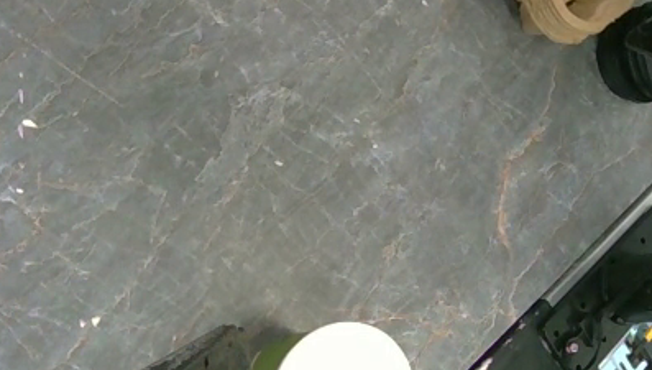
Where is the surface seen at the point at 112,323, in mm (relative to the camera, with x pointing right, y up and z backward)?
(-135, -90, -485)

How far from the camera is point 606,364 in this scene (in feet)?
2.04

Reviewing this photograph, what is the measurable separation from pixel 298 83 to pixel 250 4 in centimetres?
6.5

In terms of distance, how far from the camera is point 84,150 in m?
0.49

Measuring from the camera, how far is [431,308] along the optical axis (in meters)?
0.57

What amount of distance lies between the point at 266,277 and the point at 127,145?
0.419 ft

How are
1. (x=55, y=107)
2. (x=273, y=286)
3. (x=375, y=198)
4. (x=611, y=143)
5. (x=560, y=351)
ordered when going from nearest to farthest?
(x=55, y=107)
(x=273, y=286)
(x=375, y=198)
(x=560, y=351)
(x=611, y=143)

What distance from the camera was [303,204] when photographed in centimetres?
54.2

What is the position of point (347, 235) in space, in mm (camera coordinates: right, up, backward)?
(18, -39, -550)

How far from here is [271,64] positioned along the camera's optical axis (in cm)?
54.9

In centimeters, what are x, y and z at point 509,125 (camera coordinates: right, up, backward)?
(16.4, 5.3, -62.0)

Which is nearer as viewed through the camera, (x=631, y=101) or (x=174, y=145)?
(x=174, y=145)

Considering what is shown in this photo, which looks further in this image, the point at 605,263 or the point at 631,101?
the point at 631,101

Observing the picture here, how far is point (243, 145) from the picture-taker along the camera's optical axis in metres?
0.53

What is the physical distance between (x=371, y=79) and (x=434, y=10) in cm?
9.0

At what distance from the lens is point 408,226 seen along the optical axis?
570 millimetres

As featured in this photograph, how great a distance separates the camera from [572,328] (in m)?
0.61

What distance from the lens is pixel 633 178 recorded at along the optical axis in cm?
66.9

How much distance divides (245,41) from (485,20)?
8.56 inches

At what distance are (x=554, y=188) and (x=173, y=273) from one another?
34.0 cm

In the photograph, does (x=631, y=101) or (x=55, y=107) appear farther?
(x=631, y=101)

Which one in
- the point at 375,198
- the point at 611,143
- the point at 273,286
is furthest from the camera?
the point at 611,143

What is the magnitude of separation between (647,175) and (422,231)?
268 mm
